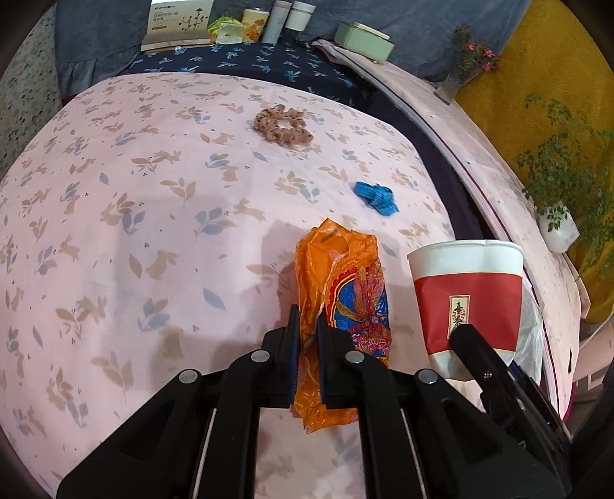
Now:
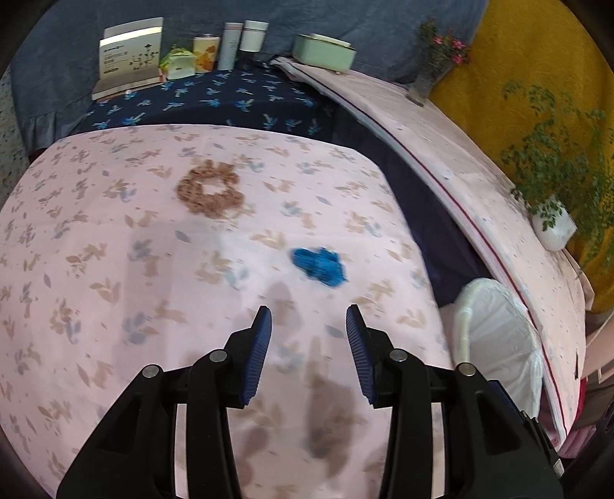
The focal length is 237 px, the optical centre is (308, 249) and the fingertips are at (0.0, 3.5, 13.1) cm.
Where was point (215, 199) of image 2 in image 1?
[292, 133]
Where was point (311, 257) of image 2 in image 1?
[370, 187]
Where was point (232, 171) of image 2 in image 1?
[300, 117]
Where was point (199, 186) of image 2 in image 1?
[275, 121]
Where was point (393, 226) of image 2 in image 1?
[427, 187]
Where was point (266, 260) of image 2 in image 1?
[333, 185]
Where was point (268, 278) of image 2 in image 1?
[336, 199]
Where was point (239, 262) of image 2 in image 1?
[311, 183]
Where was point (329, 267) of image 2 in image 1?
[386, 196]
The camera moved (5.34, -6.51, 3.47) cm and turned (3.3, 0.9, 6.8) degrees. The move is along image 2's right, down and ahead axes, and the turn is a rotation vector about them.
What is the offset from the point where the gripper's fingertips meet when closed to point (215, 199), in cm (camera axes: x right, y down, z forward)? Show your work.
Same point in image 1: (292, 133)
Lens distortion: small
Corrected for the turn = (292, 133) rotated by (-3.3, -0.9, -6.8) degrees = (276, 152)
Shift in x = 276 − 215 = 61 px
Pixels from centre = 276 − 308 = -32 px
Depth = (focal length × move right − pixels from centre × move ahead) / shift = (237 × 5.34 − (-32) × 3.47) / 61 = (1265.58 − (-111.04)) / 61 = 1376.62 / 61 = 22.6 cm
Right of the camera ≈ -9.5 cm
Down from the camera ≈ -5.1 cm
Offset = (right, down, depth) − fingertips = (-9.5, -5.1, 22.6) − (0.0, 3.5, 13.1) = (-9.5, -8.6, 9.5) cm
Would the fingertips close on that exact spot? no
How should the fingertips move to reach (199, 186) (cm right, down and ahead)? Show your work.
Same point in image 1: (275, 121)
Lens distortion: too large to triangulate
Depth ≈ 22.2 cm
Right of the camera ≈ -11.3 cm
Down from the camera ≈ -6.5 cm
Offset = (right, down, depth) − fingertips = (-11.3, -6.5, 22.2) − (0.0, 3.5, 13.1) = (-11.3, -10.0, 9.1) cm
Would the fingertips close on that exact spot? no
